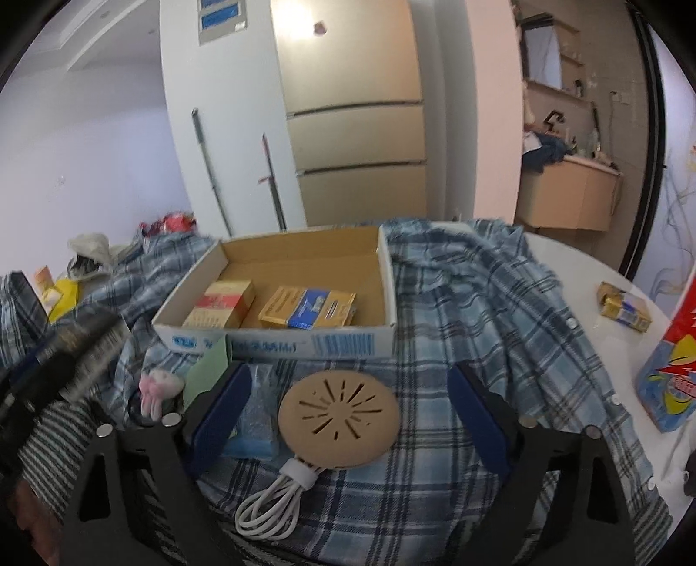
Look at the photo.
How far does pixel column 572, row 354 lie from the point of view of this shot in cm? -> 15.4 centimeters
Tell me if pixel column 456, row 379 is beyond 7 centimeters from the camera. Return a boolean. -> true
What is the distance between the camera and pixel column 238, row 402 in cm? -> 9.5 centimeters
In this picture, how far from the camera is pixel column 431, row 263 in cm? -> 31.7 centimeters
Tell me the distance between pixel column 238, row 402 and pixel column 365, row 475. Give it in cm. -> 10.6 centimeters
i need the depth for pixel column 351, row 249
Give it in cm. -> 36.0 centimeters
